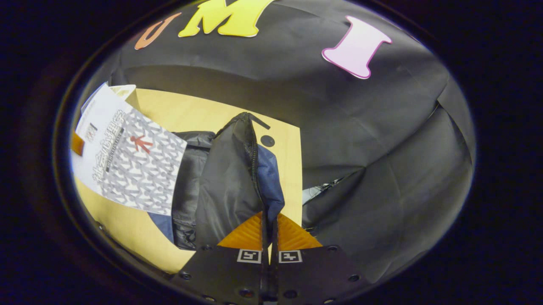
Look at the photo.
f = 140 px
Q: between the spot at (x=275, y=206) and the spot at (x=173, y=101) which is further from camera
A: the spot at (x=173, y=101)
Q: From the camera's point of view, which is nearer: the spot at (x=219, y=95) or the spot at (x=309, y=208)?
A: the spot at (x=219, y=95)
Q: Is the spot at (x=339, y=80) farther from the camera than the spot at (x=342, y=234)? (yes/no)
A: no
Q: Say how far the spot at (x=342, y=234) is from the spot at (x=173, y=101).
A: about 115 cm
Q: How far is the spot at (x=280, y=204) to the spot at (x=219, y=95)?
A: about 55 cm
